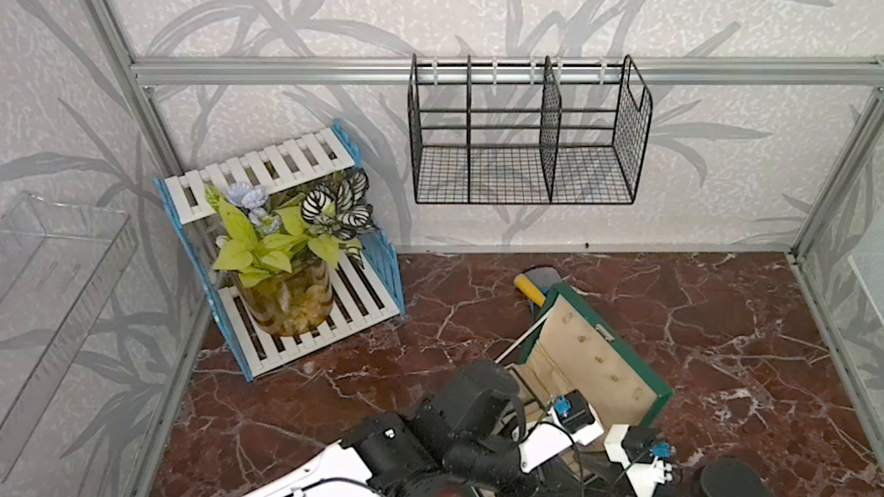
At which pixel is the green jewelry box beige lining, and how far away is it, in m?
(580, 377), 0.901 m
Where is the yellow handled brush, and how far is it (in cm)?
(534, 283), 115.4 cm
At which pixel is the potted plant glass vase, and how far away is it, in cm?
(281, 258), 86.7 cm
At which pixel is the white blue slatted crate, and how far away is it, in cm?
(285, 249), 89.3 cm
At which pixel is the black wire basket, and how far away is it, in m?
(483, 133), 1.075 m
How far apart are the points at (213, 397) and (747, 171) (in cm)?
102.4
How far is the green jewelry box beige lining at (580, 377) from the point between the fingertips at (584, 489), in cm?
23.2
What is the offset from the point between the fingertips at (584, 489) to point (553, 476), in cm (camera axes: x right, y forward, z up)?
-4.3, -6.9, 3.4
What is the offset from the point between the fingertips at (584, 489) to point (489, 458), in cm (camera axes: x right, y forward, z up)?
-10.8, -8.0, 5.5
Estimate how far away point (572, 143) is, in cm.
109.7
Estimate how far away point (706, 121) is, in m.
1.063
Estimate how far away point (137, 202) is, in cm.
102.1
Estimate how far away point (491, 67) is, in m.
0.938
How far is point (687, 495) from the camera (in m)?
0.681
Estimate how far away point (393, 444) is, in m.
0.545
